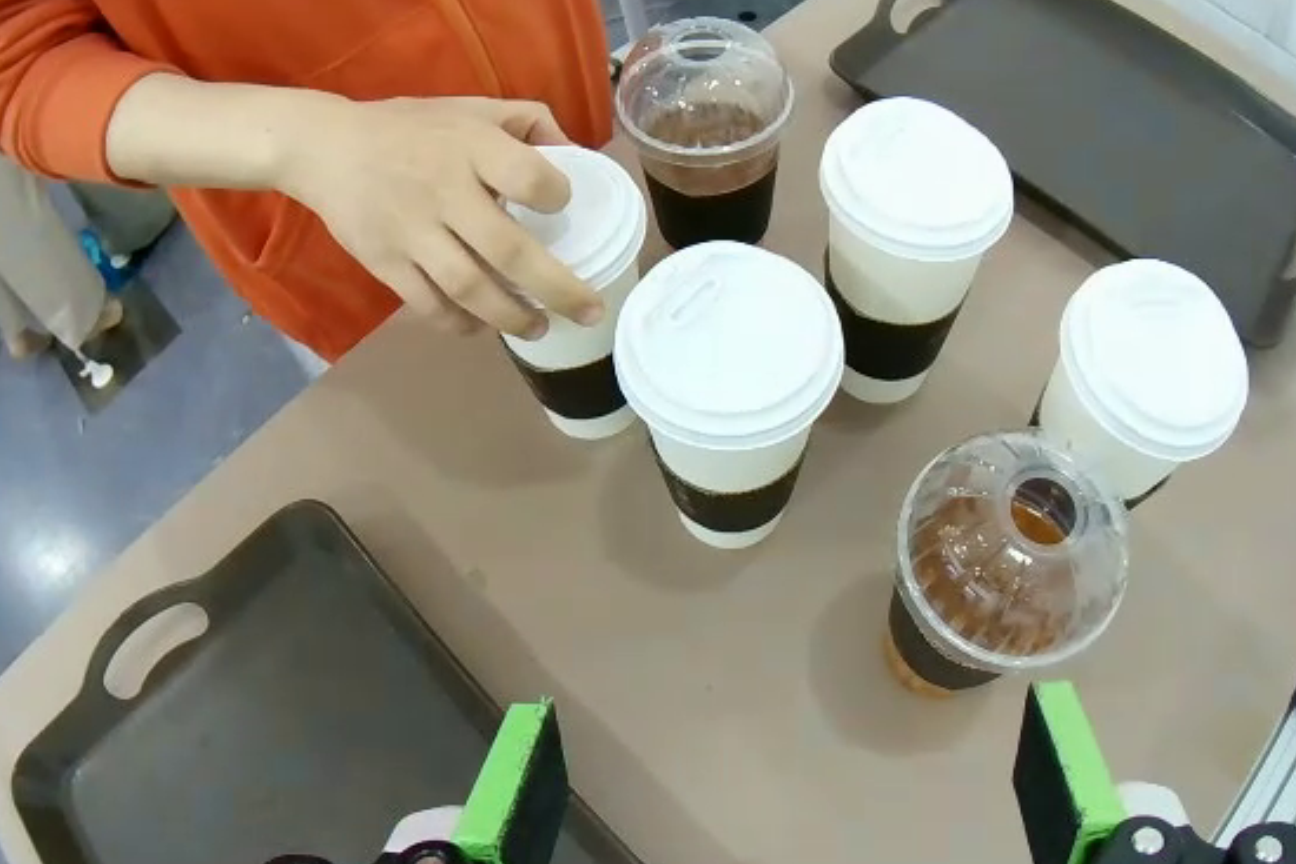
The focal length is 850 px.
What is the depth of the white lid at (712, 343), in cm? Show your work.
True size: about 8.8 cm
Edge pixels: (616, 343), (842, 343)
Apparent size = 842 - 616 = 226 px
Distance from the camera = focal length * true size / apparent size = 850 * 8.8 / 226 = 33.1 cm
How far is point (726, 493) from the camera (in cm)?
37.0
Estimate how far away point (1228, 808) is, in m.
0.34
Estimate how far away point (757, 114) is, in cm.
39.3
